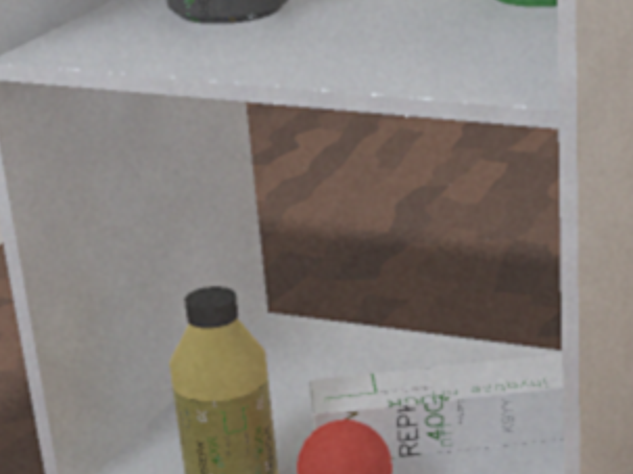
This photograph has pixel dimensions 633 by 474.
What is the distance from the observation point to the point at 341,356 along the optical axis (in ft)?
3.81

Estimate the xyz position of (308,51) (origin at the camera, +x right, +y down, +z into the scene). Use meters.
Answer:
(-0.004, -0.099, 0.883)

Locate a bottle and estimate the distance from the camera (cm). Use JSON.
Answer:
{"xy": [224, 408], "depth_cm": 95.0}

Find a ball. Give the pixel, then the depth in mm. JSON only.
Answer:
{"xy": [345, 466], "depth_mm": 935}

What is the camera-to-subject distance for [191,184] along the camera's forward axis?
3.650 ft

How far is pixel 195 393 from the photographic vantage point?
950mm

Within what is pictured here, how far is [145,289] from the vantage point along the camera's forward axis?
107.1cm

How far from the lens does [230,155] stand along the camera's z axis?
3.803 ft

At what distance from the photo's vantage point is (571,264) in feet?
2.60

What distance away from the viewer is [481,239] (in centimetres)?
135.6

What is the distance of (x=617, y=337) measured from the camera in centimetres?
88.2
